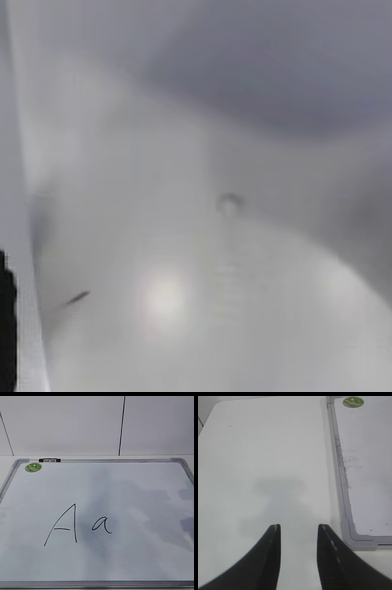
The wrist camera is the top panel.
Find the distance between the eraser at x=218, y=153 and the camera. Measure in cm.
about 11.9 centimeters

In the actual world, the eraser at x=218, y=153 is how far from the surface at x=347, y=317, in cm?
about 3.7 centimeters

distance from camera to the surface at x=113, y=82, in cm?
about 11.5 centimeters

